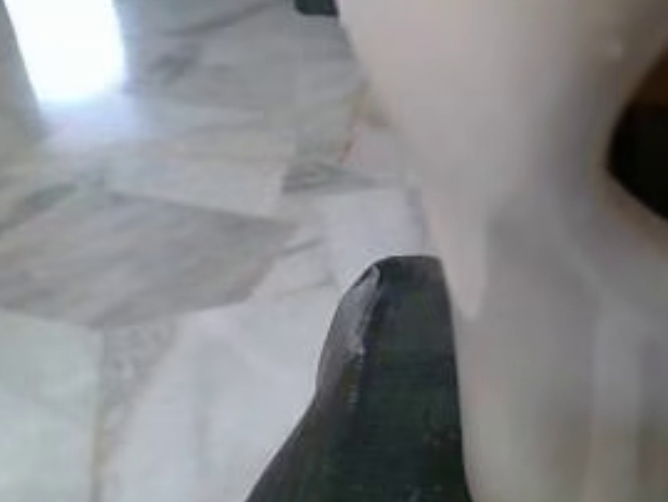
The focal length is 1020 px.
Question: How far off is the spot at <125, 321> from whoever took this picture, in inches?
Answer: 54.4 in.

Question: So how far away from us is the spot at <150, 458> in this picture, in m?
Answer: 1.169 m.

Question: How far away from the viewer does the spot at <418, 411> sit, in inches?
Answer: 2.7 in.

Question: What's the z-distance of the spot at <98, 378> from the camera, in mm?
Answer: 1294 mm.

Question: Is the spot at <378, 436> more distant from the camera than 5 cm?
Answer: Yep.

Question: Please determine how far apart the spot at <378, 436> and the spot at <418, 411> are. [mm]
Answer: 4 mm.

